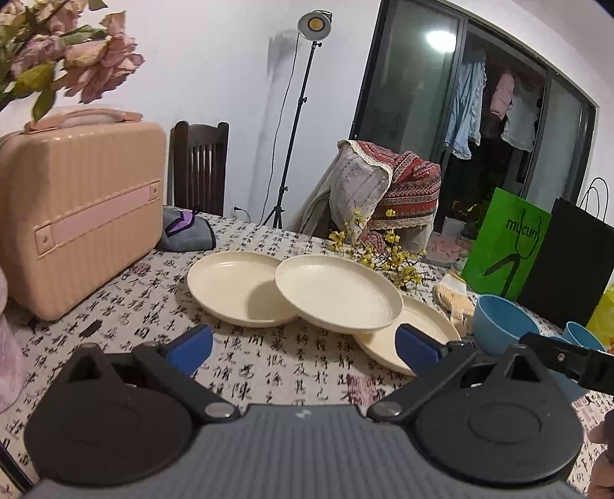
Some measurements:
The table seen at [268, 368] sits 32 cm from the camera.
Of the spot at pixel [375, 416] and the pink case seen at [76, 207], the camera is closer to the spot at pixel [375, 416].
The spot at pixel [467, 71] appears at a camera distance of 201 cm.
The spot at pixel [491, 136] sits 246 cm from the camera.
